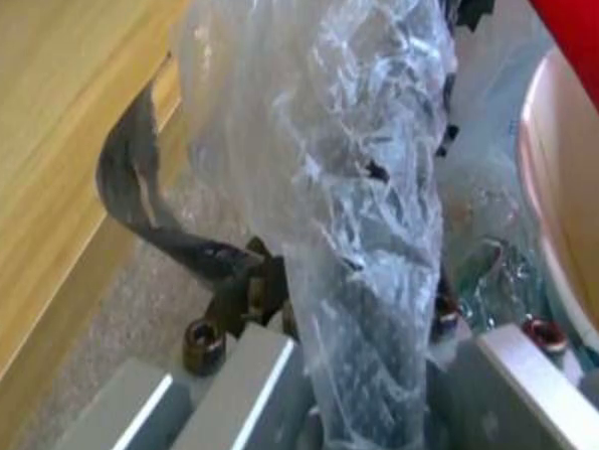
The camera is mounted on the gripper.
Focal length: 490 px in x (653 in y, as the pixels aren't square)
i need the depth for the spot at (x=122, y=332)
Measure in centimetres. Estimated at 38.8 centimetres.
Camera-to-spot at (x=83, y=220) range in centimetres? Depth: 32.1 centimetres.
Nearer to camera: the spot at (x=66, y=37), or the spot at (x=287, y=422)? the spot at (x=287, y=422)
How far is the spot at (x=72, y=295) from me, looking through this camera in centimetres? Its depth is about 32.9 centimetres.
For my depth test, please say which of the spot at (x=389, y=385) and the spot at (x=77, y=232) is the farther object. Looks like the spot at (x=77, y=232).
